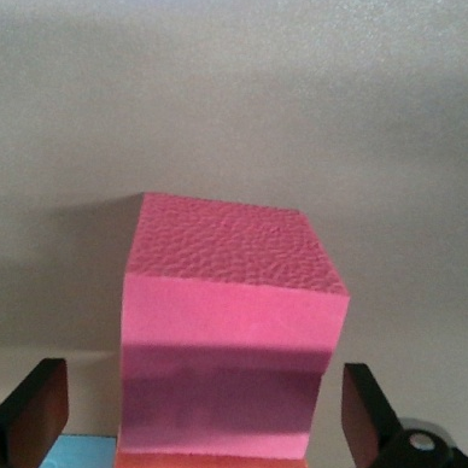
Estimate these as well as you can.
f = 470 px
For the next grasp on the deep pink block at x=238, y=298, shift left or shift right?
right
